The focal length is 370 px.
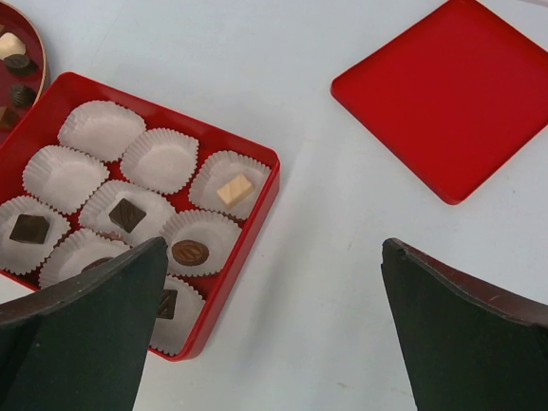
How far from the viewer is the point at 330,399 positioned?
322 mm

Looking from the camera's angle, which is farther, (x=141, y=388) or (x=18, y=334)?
(x=141, y=388)

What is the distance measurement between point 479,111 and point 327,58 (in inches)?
7.44

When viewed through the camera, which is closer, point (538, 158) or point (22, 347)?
point (22, 347)

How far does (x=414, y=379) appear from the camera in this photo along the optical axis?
0.377 ft

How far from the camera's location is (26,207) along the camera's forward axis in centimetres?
36.7

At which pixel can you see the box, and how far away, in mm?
[251, 224], 324 mm

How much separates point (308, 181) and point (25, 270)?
28.4 cm

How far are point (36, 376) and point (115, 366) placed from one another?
3.6cm

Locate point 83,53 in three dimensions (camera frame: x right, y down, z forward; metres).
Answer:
(-0.240, -0.191, 0.462)

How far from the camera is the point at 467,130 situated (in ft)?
1.36

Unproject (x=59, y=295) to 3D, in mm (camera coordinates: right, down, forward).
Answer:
(-51, 21, 88)

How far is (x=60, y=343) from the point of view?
0.255 ft

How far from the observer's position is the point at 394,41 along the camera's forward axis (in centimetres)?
46.0

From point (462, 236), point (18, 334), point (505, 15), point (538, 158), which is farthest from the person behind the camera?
point (505, 15)

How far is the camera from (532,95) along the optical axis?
16.99 inches

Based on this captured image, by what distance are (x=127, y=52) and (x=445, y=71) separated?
1.288ft

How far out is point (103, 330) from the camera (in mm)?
96
